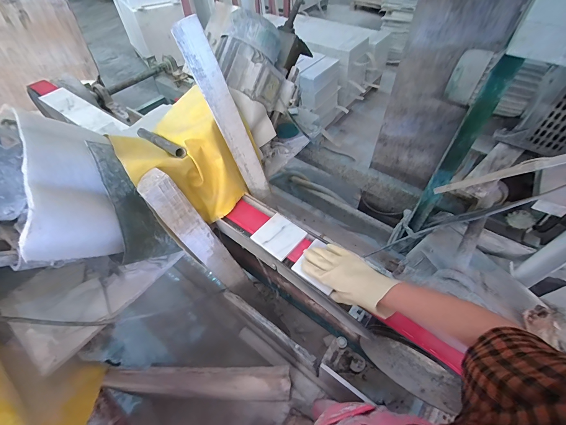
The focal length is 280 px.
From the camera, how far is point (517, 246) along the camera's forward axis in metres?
0.906

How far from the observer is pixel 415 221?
1026mm

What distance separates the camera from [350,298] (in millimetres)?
533

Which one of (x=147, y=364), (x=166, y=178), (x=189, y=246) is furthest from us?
(x=147, y=364)

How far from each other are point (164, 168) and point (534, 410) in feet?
2.126

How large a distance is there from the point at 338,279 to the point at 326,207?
1.035 meters

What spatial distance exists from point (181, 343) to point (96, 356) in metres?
0.378

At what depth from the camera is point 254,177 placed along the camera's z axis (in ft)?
2.614

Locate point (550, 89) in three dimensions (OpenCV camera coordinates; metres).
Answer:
(0.722, -0.330, 0.748)

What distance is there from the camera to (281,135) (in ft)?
3.610

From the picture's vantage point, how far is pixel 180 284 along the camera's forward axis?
1.226 metres

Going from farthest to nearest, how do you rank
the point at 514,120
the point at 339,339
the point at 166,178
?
the point at 514,120
the point at 339,339
the point at 166,178

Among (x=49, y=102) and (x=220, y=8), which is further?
(x=49, y=102)

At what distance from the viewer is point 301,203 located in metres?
1.769

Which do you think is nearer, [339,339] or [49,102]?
[339,339]

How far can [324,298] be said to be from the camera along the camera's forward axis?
1.958 ft

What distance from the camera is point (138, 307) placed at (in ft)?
4.527

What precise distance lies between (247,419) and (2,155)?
1181mm

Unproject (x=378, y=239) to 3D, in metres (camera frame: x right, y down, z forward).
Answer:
(0.513, 0.146, 1.496)

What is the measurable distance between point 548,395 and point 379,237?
130.9 cm

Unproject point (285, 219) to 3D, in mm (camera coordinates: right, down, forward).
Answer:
(7, 19, 705)

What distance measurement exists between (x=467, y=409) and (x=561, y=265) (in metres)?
0.918

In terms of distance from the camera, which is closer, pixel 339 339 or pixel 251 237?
pixel 251 237
